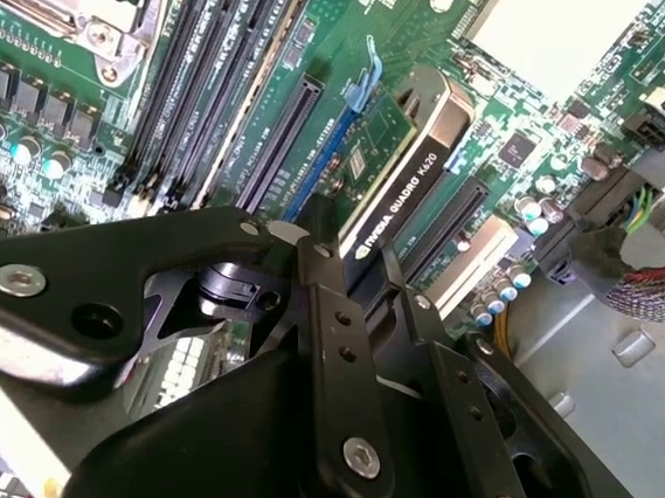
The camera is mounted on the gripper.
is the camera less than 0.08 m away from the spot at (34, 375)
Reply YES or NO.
YES

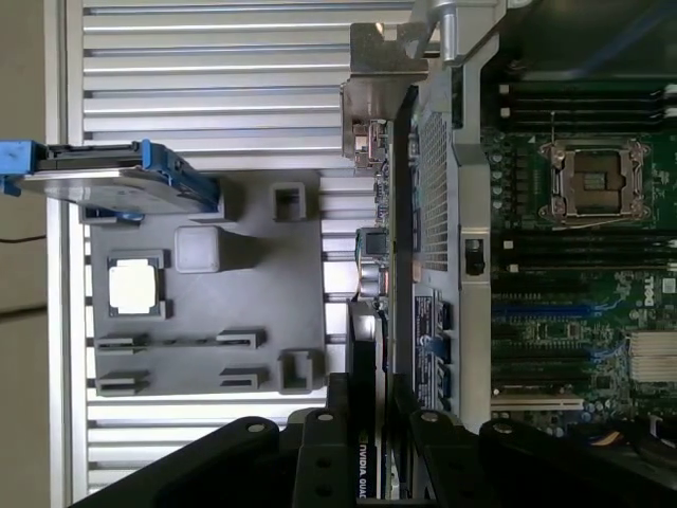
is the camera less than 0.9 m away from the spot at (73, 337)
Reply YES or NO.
YES

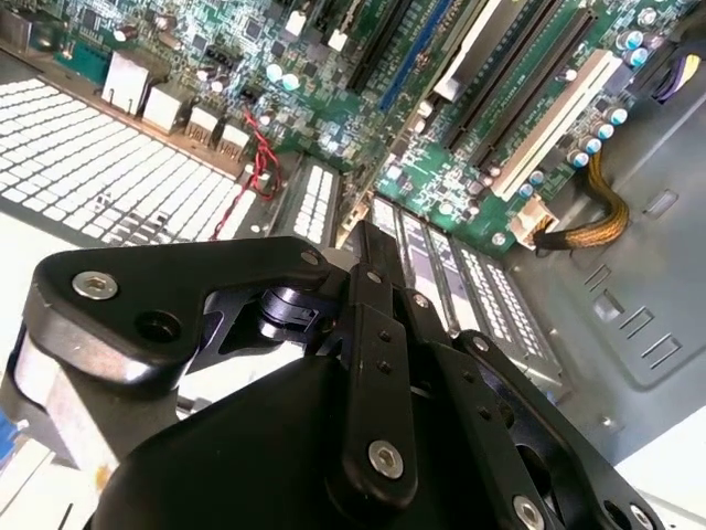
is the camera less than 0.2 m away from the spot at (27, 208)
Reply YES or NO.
YES

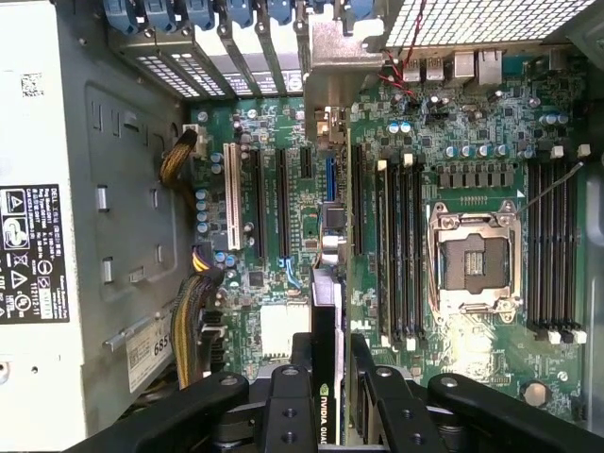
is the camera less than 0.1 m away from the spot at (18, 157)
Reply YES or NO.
NO

